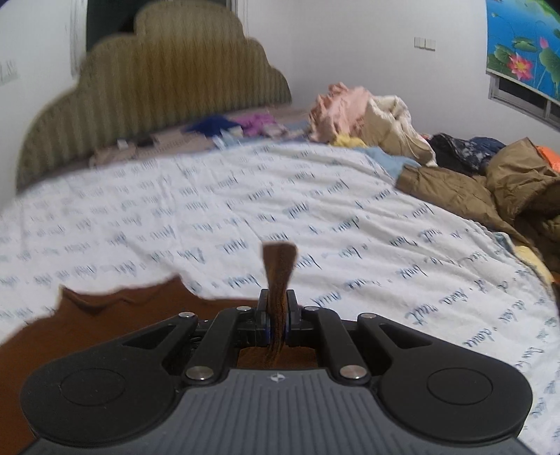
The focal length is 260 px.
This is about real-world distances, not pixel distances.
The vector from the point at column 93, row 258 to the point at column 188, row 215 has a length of 17.3cm.
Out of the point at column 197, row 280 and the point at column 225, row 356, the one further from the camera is the point at column 197, row 280.
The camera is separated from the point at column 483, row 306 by 24.7cm.
